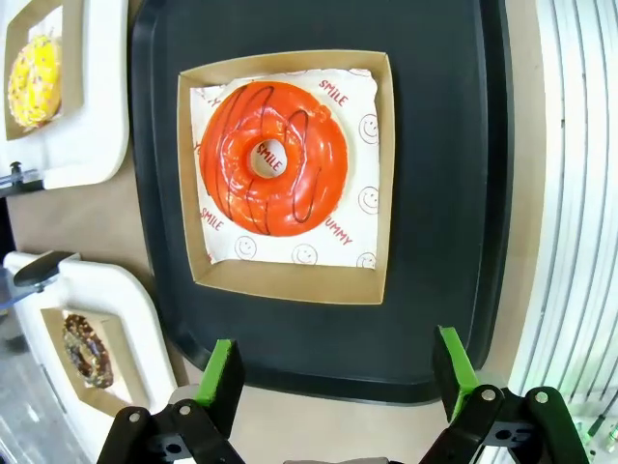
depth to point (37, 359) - 15.5 inches
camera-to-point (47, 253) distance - 13.0 inches
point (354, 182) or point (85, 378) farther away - Point (85, 378)
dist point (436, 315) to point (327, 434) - 6.3 inches
